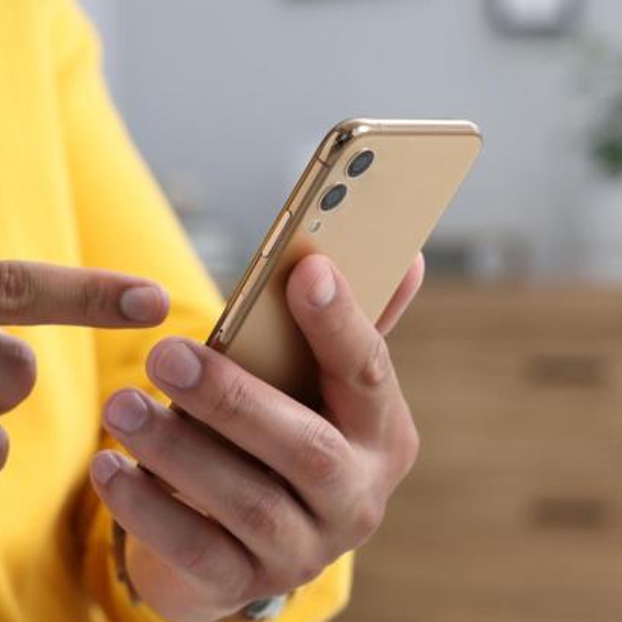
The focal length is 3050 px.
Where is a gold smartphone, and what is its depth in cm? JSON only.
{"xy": [352, 231], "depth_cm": 97.9}
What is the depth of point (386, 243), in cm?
99.4
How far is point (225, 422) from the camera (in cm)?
95.4
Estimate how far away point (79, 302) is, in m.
0.923
